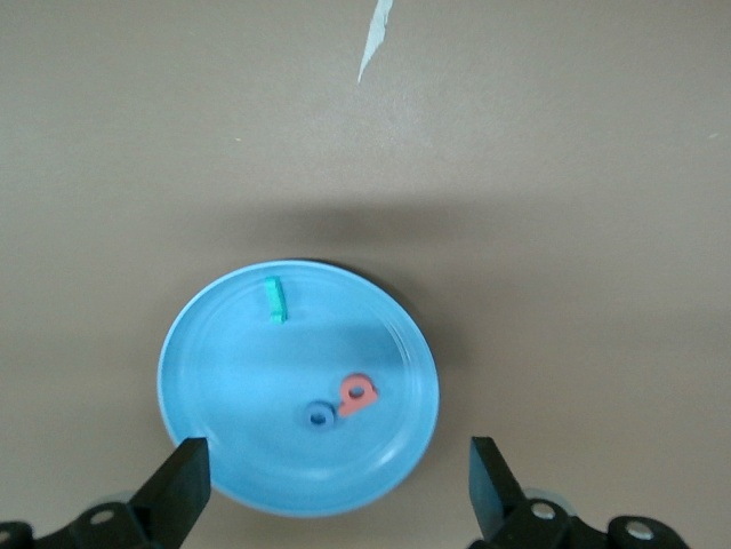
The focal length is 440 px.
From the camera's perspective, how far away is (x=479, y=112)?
0.285m

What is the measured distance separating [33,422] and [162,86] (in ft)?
0.921

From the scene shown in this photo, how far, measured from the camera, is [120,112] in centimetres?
29.1

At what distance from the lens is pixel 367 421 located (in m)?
0.333

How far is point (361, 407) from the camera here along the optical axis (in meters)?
0.330

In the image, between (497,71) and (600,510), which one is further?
(600,510)

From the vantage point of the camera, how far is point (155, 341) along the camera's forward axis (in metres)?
0.330

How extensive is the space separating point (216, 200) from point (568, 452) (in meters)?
0.324

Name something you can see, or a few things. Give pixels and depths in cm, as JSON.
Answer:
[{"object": "blue plate", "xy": [229, 378], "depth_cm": 32.9}]

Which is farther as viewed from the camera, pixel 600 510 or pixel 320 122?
pixel 600 510

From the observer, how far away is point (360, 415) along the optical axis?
33.3cm

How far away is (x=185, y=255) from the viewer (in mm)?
313

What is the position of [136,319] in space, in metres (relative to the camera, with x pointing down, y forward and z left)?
(0.030, 0.326, 0.172)

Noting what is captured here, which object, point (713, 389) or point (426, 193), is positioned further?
point (713, 389)

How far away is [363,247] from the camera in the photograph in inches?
12.14

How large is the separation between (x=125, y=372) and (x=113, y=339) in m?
0.027

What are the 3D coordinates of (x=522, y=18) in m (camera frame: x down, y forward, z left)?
(-0.161, 0.271, -0.095)

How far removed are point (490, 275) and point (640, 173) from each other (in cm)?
11.8
